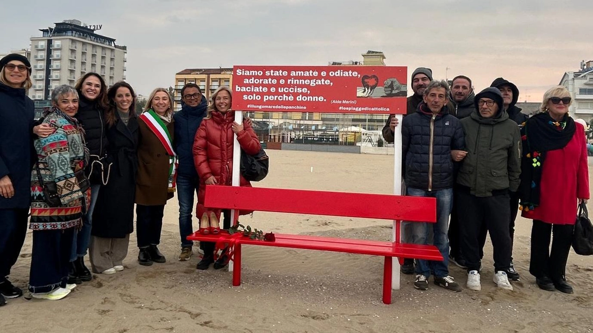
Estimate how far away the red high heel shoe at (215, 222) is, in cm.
463.3
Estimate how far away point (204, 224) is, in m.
4.594
